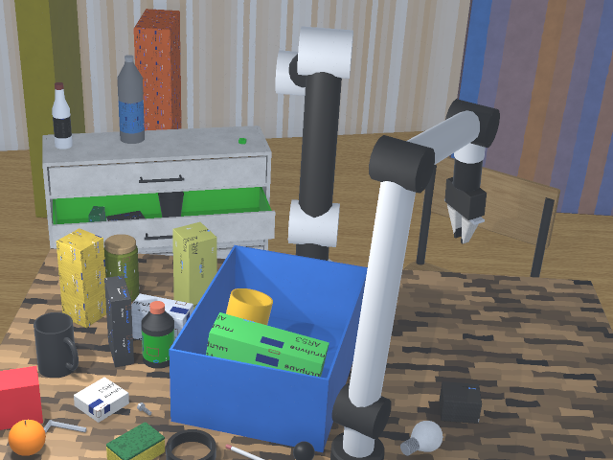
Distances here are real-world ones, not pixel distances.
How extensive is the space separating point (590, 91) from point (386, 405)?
114.06 inches

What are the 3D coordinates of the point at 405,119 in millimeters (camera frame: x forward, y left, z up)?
(5213, -540, 603)

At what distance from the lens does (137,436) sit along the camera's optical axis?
174.0 centimetres

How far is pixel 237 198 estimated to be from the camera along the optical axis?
3.539 metres

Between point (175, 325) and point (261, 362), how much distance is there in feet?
0.969

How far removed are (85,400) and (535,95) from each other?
2.935 metres

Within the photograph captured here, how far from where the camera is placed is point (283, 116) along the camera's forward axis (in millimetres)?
5038

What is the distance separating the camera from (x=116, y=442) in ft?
5.658

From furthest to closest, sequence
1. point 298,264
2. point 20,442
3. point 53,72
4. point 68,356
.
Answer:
1. point 53,72
2. point 298,264
3. point 68,356
4. point 20,442

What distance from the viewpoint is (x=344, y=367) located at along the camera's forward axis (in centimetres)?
189.6

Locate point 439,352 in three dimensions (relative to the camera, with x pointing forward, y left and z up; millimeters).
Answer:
(2076, -288, -265)

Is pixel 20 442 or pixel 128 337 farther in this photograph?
pixel 128 337

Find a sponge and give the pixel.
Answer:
[137,445]

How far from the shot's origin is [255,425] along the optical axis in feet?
5.873

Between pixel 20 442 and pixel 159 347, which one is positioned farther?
pixel 159 347

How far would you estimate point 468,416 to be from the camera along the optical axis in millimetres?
1868

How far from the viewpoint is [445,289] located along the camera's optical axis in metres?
2.296

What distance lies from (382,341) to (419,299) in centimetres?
64.5
